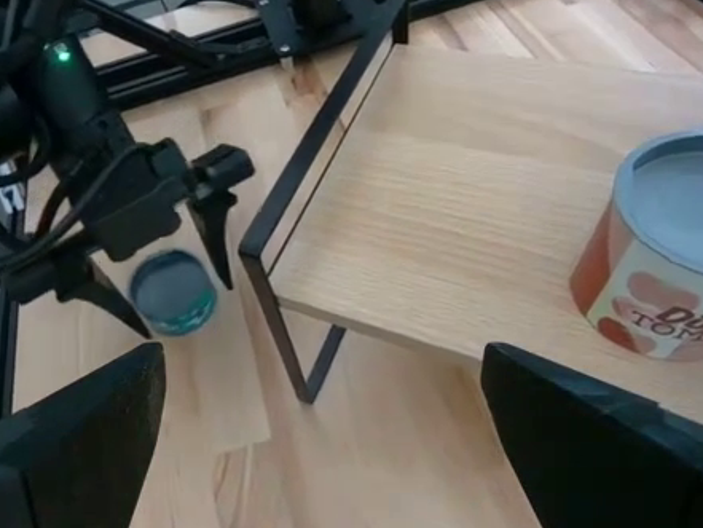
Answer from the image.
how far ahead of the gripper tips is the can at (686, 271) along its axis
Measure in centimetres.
5.1 centimetres in the pointing direction.
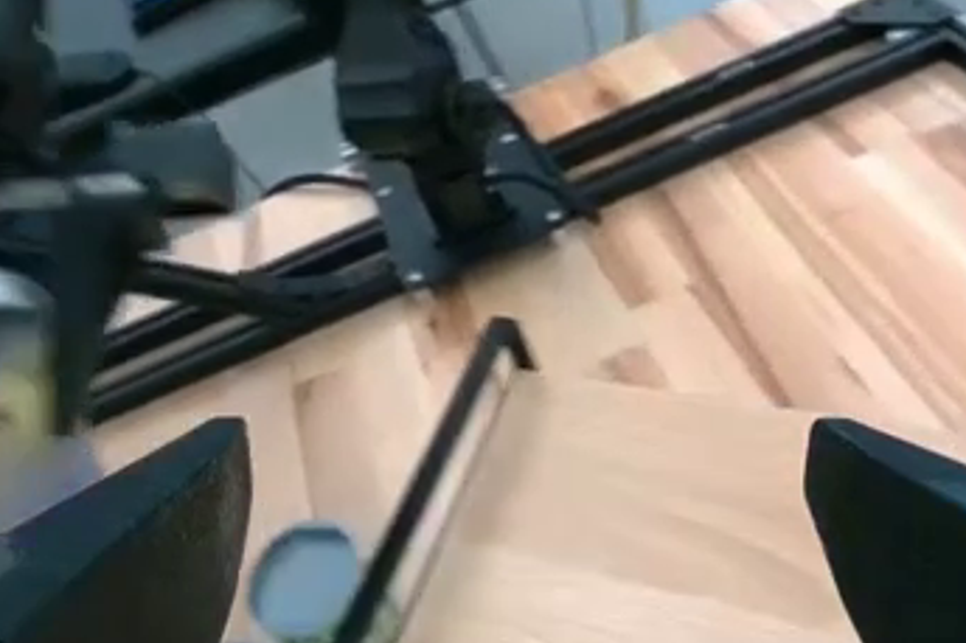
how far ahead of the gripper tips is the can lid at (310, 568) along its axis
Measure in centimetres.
30.0 centimetres in the pointing direction.
